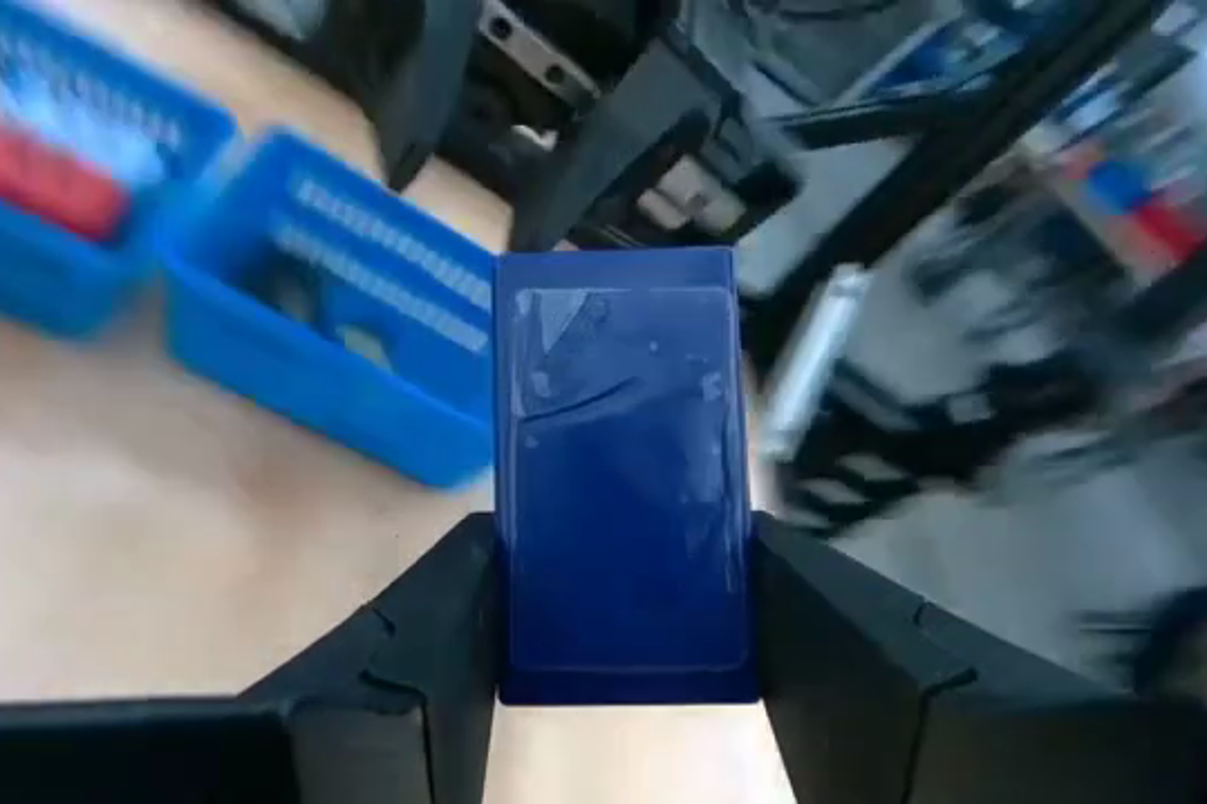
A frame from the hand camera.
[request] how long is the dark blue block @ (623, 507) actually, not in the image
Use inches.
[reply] Around 2 in, longest side.
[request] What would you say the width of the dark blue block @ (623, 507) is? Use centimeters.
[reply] Approximately 3 cm.
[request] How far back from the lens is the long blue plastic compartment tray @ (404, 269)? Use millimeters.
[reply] Looks like 343 mm.
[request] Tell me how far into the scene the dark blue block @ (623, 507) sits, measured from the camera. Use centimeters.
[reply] I'd estimate 9 cm.
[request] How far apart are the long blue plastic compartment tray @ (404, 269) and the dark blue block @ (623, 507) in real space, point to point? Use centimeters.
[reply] They're about 28 cm apart.
